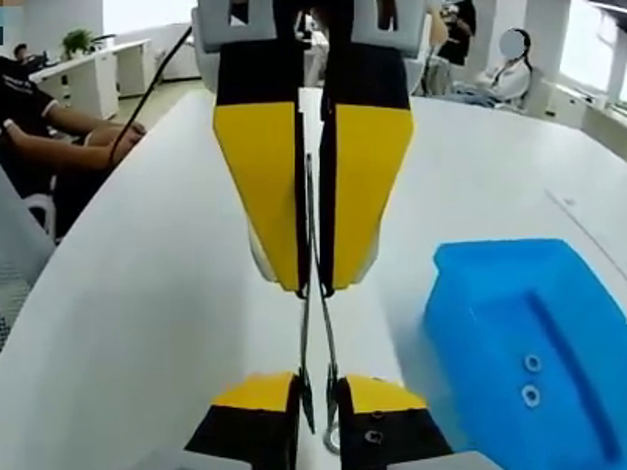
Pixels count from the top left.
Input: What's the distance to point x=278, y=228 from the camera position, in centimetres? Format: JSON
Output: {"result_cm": 7.7}
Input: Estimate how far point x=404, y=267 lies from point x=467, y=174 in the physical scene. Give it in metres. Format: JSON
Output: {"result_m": 0.223}
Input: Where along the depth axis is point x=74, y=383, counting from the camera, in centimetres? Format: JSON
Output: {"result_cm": 14.2}
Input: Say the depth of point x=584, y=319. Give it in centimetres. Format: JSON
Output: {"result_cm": 16.6}
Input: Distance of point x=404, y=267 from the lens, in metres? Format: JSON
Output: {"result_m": 0.245}
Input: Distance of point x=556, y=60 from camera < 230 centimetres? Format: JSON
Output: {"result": false}
